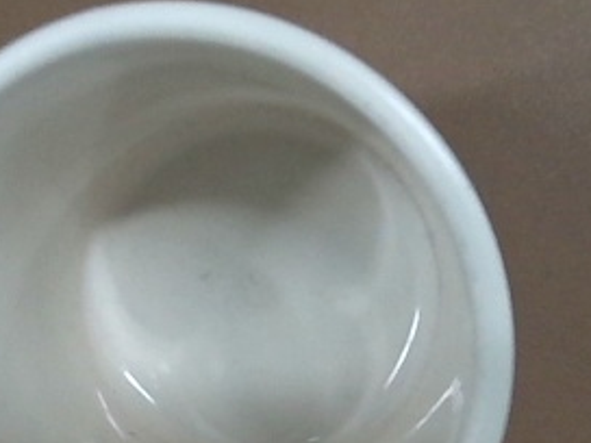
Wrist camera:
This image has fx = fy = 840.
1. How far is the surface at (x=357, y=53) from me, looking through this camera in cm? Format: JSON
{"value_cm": 19.8}
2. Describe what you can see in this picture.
I'm looking down into a glossy white cup-like vessel, partly cut off by the frame, on a plain brown surface.
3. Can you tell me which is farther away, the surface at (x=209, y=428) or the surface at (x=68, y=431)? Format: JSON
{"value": "surface at (x=209, y=428)"}
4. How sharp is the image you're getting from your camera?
It is somewhat soft and grainy, with little fine detail.
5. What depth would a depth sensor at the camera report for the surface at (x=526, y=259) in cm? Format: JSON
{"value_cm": 19.3}
